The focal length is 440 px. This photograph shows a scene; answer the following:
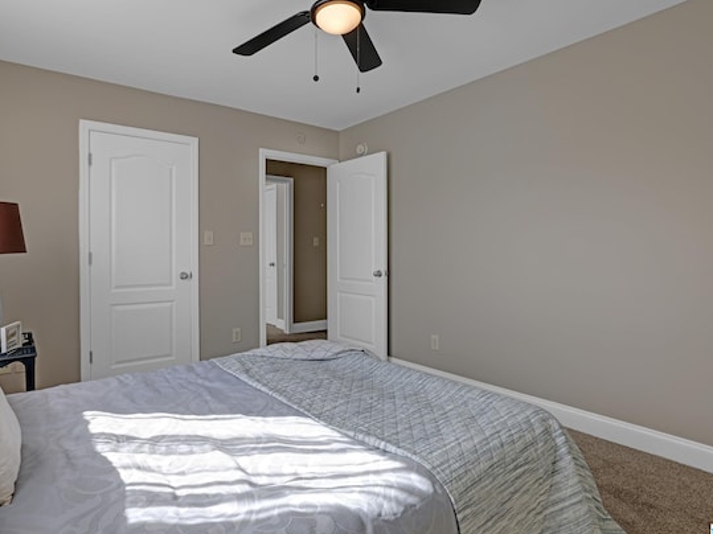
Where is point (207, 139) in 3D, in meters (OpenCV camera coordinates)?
(-1.32, -1.13, 3.84)

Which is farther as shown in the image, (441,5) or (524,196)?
(524,196)

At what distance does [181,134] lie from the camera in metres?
3.69

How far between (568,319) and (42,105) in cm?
393

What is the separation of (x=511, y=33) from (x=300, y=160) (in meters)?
2.33

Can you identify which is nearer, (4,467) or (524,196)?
(4,467)

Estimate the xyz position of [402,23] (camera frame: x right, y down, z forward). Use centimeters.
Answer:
(27, -142, 258)

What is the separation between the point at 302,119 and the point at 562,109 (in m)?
2.40

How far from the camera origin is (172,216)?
3656 millimetres

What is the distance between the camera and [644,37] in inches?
102

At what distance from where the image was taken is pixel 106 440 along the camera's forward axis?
124 cm

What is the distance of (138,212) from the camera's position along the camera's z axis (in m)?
3.49

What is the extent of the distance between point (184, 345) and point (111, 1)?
100 inches

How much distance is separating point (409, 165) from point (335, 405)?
2.87m

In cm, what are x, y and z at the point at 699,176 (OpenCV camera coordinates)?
(181, -48, 243)

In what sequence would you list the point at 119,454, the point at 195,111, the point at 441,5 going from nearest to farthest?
1. the point at 119,454
2. the point at 441,5
3. the point at 195,111

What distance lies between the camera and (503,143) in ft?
10.8

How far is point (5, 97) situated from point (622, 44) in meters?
3.99

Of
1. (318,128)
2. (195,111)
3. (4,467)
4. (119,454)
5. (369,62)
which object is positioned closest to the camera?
(4,467)

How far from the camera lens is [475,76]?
11.1ft

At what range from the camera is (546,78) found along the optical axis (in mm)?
3037

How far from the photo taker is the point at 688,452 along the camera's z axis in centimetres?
248
